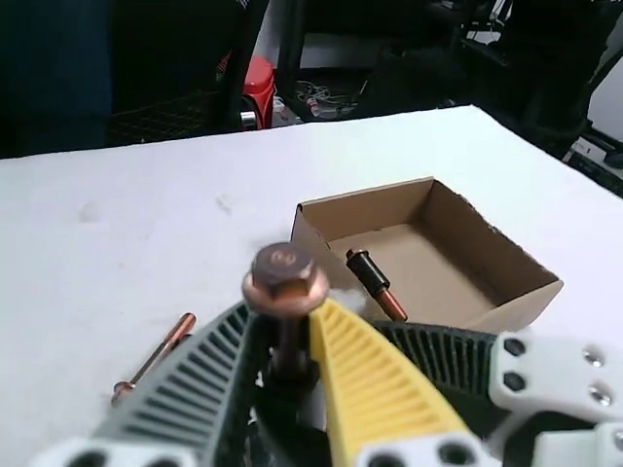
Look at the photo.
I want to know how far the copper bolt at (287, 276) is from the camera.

100 mm

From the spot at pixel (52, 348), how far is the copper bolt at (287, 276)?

243 mm

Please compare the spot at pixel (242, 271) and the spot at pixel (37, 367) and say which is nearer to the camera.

the spot at pixel (37, 367)

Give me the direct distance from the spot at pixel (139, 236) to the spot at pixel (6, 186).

132 mm

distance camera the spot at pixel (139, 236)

363 mm

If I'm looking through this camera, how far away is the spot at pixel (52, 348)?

276 mm

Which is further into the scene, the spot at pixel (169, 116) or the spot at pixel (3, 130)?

the spot at pixel (169, 116)

